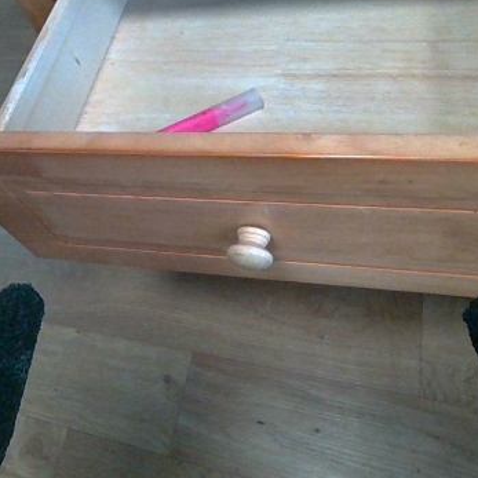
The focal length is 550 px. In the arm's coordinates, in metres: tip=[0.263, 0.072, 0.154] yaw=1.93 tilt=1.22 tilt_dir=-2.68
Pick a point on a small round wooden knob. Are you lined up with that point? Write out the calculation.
Small round wooden knob: pixel (251, 247)
Going straight down, the gripper lands: below the image
Offset right in the image ≈ -0.024 m
Offset up in the image ≈ 0.112 m
Image right, in the arm's axes = (cos(yaw), sin(yaw)) = (cos(1.93), sin(1.93)) = (-0.352, 0.936)
Image up, in the arm's axes = (-sin(yaw), cos(yaw)) = (-0.936, -0.352)
Move = offset right × image right + offset up × image up = -0.024 × (-0.352, 0.936) + 0.112 × (-0.936, -0.352) = (-0.096, -0.062) m
Goal = tip + move = (0.263, 0.072) + (-0.096, -0.062) = (0.167, 0.010) m
Length of the move = √((-0.096)² + (-0.062)²) = 0.114 m
Lined up (within 0.02 m)? 0.114 ≥ 0.02, so no
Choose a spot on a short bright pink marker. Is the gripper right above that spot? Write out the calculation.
Short bright pink marker: pixel (215, 113)
Going straight down, the gripper lands: below the image
Offset right in the image ≈ -0.048 m
Offset up in the image ≈ 0.240 m
Image right, in the arm's axes = (cos(yaw), sin(yaw)) = (cos(1.93), sin(1.93)) = (-0.352, 0.936)
Image up, in the arm's axes = (-sin(yaw), cos(yaw)) = (-0.936, -0.352)
Move = offset right × image right + offset up × image up = -0.048 × (-0.352, 0.936) + 0.240 × (-0.936, -0.352) = (-0.208, -0.129) m
Goal = tip + move = (0.263, 0.072) + (-0.208, -0.129) = (0.055, -0.057) m
Length of the move = √((-0.208)² + (-0.129)²) = 0.245 m
Lined up (within 0.02 m)? 0.245 ≥ 0.02, so no
